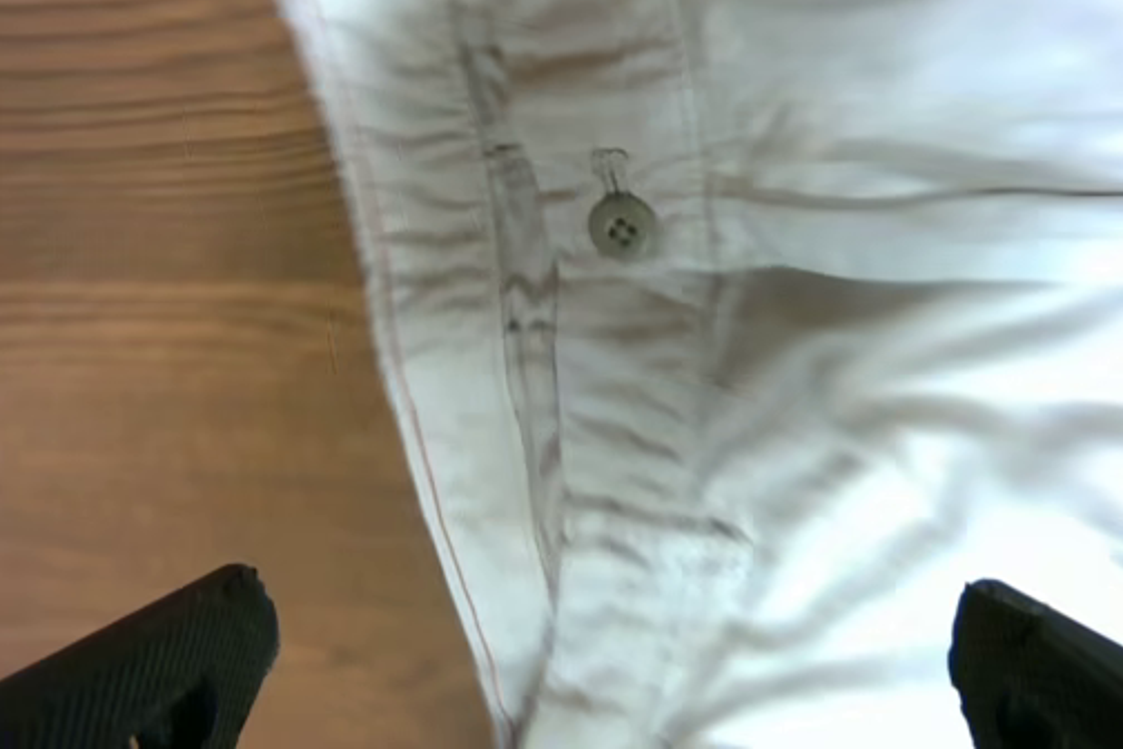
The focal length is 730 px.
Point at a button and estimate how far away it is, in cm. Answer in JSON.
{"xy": [622, 217], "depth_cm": 18.3}
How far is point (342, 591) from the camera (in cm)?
27.5
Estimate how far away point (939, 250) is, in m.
0.174
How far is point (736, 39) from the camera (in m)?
0.158
